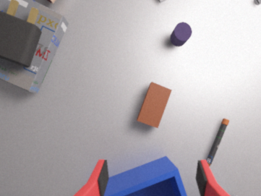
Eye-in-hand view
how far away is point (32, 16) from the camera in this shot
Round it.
About 26 cm.
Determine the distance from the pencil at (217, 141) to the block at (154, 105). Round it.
Looks like 11 cm.
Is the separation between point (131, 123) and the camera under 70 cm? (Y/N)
Y
